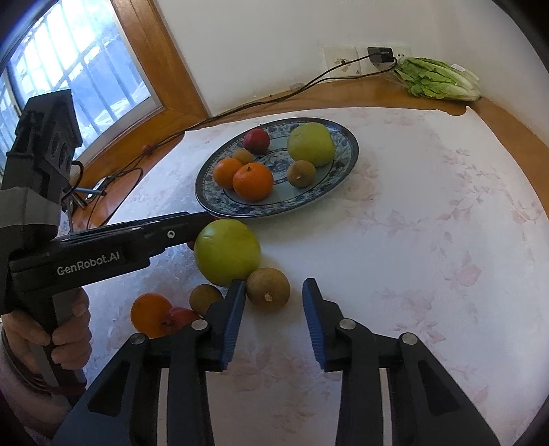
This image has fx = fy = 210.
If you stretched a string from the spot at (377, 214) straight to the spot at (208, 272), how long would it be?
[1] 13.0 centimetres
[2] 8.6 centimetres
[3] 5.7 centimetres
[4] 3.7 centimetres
[1] 13.0 centimetres
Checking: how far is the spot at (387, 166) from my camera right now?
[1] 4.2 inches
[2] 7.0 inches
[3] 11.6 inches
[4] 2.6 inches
[2] 7.0 inches
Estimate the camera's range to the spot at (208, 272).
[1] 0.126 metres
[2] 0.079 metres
[1] 0.126 metres
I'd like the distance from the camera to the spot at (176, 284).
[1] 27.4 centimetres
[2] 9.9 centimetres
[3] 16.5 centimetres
[3] 16.5 centimetres
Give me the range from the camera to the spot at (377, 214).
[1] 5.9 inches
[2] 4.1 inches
[1] 5.9 inches
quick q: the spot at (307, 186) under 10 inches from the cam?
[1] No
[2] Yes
[2] Yes
